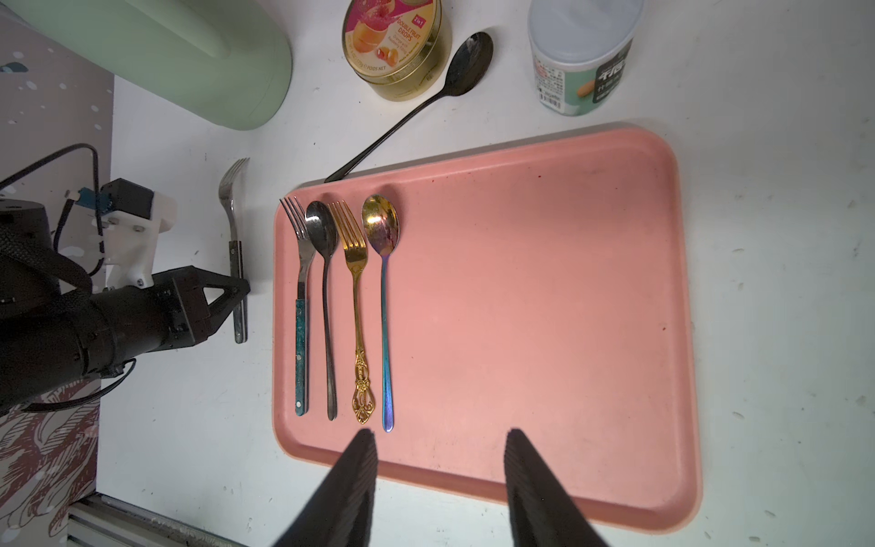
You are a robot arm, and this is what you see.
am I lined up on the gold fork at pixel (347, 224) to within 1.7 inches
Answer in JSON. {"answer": false}
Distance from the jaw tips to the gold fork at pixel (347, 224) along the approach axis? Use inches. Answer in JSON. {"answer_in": 9.2}
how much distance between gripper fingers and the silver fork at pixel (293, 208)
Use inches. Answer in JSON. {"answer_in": 12.3}
